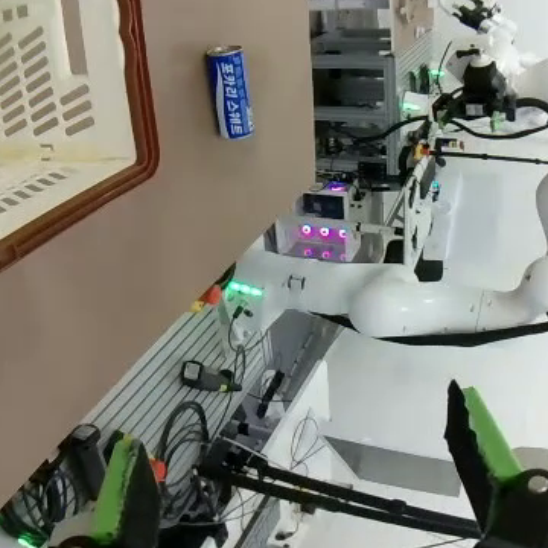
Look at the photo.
Suppose the image were accidentally flipped left-to-right. On which side of centre would the basket at (139, 81) then be, right or left?
Answer:
Right.
Pushing the basket at (139, 81) from its right side in the image, would it travel toward the edge or the middle of the photo?
Answer:
The edge.
